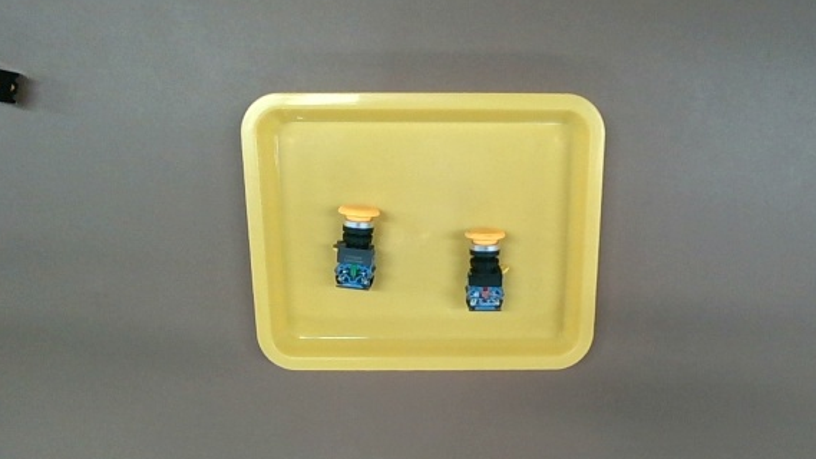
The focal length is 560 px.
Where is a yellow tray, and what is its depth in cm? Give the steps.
Pixel: (449, 164)
Edges: (248, 231), (598, 231)
Apparent size = 598 - 248 = 350 px
Actual size ~ 33.3 cm
Depth = focal length * actual size / apparent size = 560 * 33.3 / 350 = 53.3 cm
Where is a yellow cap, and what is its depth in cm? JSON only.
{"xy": [354, 213], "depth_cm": 52.7}
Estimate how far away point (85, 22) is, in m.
0.51
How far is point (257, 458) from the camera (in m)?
0.60
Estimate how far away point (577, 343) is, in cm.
55.6
